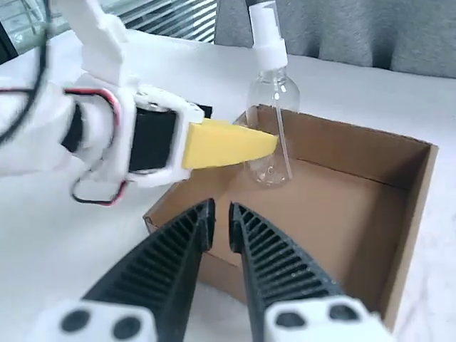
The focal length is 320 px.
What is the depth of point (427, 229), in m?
0.267
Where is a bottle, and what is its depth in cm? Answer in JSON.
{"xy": [273, 92], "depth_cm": 23.7}
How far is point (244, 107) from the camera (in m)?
0.450
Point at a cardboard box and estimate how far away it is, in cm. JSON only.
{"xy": [350, 206], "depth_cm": 28.9}
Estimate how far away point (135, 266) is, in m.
0.096
